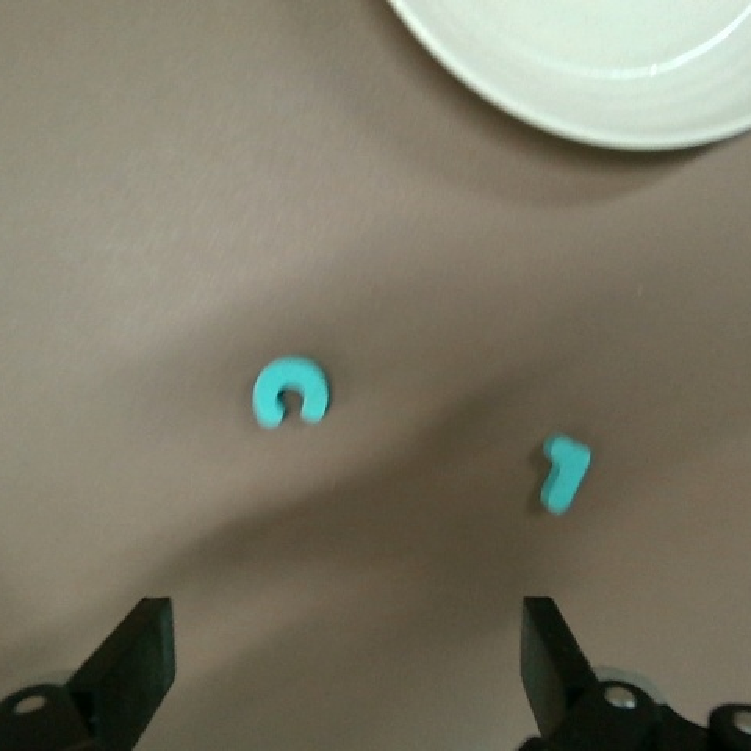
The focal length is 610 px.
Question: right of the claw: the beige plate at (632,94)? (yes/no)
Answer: Yes

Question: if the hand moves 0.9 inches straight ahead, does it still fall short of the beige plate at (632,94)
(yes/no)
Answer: Yes

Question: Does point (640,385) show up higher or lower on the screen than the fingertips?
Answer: Higher

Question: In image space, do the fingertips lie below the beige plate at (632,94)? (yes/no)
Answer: Yes

